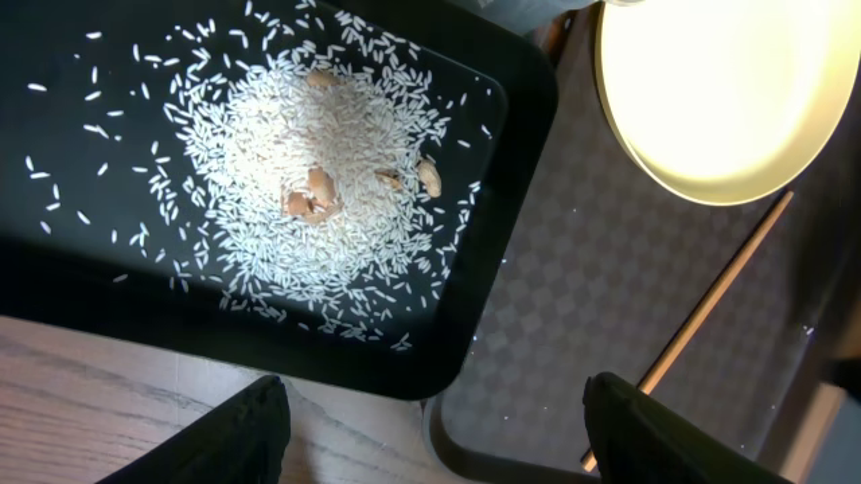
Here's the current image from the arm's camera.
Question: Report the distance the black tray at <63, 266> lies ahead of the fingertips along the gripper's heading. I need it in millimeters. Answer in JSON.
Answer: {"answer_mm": 114}

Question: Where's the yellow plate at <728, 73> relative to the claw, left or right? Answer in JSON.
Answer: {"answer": "right"}

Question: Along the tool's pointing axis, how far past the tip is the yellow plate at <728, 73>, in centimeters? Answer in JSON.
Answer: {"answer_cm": 22.5}

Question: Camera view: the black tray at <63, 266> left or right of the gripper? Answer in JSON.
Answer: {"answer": "left"}

